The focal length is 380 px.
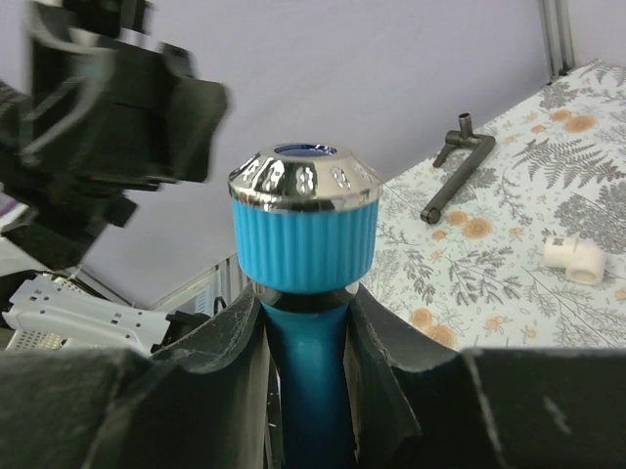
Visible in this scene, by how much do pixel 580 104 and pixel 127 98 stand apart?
0.689 m

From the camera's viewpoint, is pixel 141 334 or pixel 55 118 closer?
pixel 55 118

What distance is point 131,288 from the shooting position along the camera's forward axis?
84.9 centimetres

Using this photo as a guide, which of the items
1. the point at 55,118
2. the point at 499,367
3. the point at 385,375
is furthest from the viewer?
the point at 55,118

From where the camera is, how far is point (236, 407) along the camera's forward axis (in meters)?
0.071

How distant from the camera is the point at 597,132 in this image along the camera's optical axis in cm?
55.6

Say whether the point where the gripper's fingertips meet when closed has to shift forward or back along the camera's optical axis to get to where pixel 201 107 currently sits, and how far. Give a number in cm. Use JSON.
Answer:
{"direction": "forward", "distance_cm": 5.1}

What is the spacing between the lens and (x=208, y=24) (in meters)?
0.585

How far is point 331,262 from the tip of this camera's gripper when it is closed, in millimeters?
57

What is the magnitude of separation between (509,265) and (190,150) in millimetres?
432

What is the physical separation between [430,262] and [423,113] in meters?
0.332

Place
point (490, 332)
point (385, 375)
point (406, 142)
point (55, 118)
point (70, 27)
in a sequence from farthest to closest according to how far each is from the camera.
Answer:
point (406, 142), point (490, 332), point (70, 27), point (55, 118), point (385, 375)

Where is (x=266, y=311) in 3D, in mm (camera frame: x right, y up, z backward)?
(-13, -21, -107)

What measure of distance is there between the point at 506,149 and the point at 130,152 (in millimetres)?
606

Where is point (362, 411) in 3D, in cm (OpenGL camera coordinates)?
(1.2, -4.0, -8.6)

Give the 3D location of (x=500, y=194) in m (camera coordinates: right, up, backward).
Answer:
(0.284, 0.062, -0.572)

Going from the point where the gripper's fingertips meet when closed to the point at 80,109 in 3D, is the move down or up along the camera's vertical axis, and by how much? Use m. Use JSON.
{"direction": "up", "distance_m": 0.076}

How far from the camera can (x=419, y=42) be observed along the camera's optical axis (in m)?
0.659

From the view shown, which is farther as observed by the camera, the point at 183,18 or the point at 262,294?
the point at 183,18

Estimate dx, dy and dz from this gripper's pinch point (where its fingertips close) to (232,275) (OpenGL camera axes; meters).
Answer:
(-0.162, -0.064, -0.649)

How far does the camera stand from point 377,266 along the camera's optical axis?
60.7 cm

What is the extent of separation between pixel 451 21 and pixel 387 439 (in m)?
0.744

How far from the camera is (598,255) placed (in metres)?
0.410

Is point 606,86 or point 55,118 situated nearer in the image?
point 55,118

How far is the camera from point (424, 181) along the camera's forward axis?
681mm

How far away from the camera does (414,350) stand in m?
0.075

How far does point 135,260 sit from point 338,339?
797 mm
